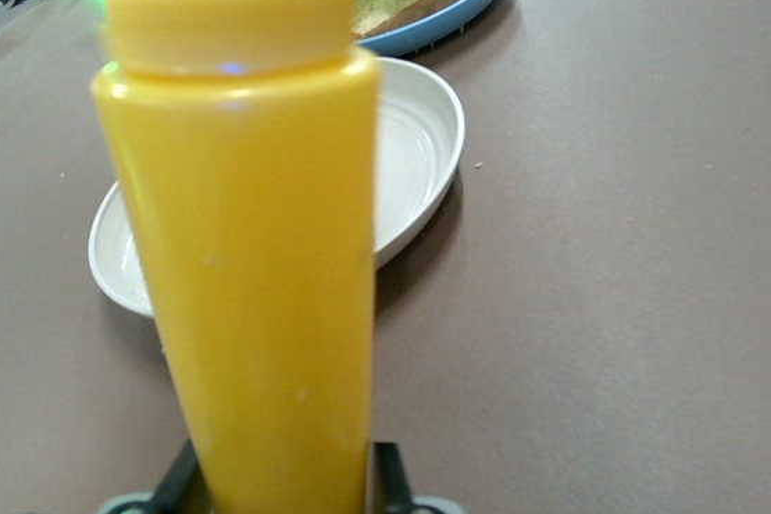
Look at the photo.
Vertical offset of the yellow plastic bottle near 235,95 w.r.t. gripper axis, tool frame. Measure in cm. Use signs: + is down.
-9.4
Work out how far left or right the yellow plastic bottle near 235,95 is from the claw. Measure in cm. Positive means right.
-0.3
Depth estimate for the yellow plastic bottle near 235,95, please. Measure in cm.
7.4
